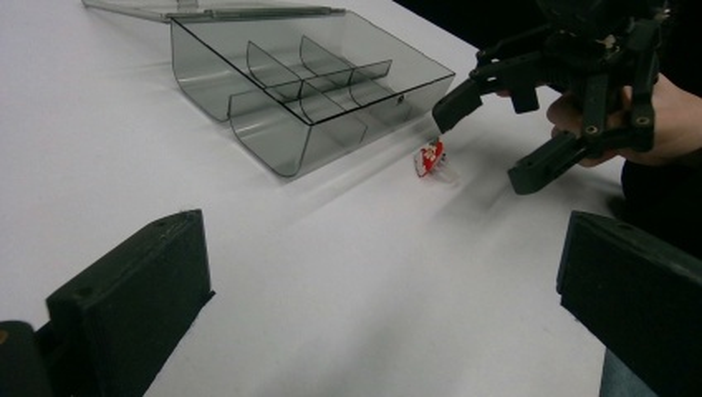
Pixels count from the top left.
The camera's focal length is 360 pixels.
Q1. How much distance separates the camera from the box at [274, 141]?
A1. about 20.3cm

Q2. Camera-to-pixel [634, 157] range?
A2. about 26.6cm

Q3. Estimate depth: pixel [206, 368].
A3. about 13.2cm

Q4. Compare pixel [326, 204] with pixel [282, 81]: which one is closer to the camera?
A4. pixel [326, 204]

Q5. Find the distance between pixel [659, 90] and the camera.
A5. about 23.8cm

